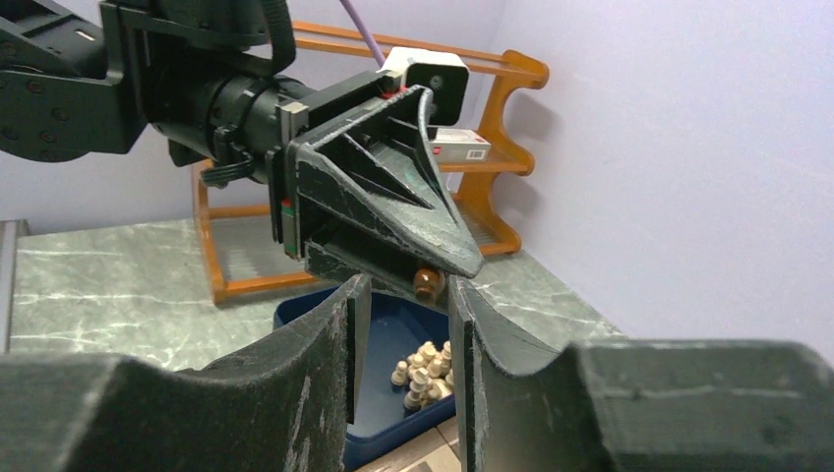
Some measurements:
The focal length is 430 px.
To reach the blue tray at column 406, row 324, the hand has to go left.
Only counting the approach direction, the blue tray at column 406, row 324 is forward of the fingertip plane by 7.4 inches.
